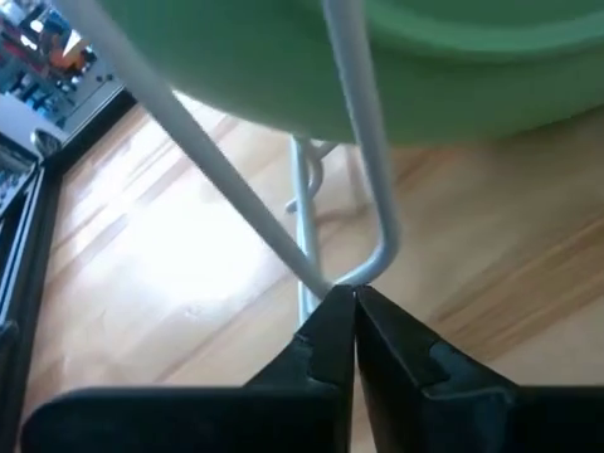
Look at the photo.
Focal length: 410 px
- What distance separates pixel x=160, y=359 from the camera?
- The camera is 193 mm from pixel x=160, y=359.
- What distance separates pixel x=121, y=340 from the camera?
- The camera is 220 mm from pixel x=121, y=340.
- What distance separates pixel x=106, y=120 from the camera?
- The camera is 451 mm from pixel x=106, y=120.
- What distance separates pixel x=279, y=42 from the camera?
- The camera is 85 mm from pixel x=279, y=42.
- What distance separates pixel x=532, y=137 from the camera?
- The camera is 139 mm from pixel x=532, y=137.
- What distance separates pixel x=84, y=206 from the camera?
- The camera is 362 mm from pixel x=84, y=206.
